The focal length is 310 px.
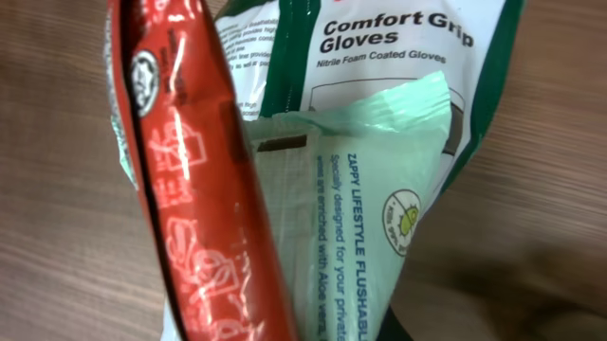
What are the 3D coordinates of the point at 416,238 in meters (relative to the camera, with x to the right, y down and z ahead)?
(0.073, 0.043, 0.199)

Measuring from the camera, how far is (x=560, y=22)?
18.6 centimetres

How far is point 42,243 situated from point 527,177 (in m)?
0.34

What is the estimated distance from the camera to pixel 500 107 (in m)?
0.19

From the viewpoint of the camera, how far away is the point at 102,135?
21.3 cm

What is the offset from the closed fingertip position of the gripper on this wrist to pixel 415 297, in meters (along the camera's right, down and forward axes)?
(0.074, 0.049, 0.105)

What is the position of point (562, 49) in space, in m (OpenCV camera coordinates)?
(0.158, -0.074, 0.186)

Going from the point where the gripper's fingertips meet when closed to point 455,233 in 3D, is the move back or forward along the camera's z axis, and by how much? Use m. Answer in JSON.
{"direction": "forward", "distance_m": 0.101}

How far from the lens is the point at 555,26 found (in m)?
0.19

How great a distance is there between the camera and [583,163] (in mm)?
188

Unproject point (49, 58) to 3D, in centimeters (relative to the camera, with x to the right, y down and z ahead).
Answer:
(-17.9, -8.0, 21.4)

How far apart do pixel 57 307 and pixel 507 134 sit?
0.33 metres

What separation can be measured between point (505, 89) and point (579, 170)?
0.07 metres

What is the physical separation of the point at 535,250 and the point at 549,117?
0.274ft

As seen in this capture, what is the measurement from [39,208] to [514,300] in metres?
0.33

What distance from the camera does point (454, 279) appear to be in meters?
0.20

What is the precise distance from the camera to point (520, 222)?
7.58 inches

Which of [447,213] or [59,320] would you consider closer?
[447,213]

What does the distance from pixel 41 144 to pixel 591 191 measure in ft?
1.21

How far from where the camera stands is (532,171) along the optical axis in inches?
7.51

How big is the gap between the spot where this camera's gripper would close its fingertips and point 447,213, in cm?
13.7

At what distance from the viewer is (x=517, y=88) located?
0.19 meters

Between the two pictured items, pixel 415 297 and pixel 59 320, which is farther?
pixel 59 320

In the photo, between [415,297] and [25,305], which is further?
[25,305]

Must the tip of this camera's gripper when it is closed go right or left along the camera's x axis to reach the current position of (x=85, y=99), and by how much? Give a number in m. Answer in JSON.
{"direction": "left", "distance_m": 0.152}
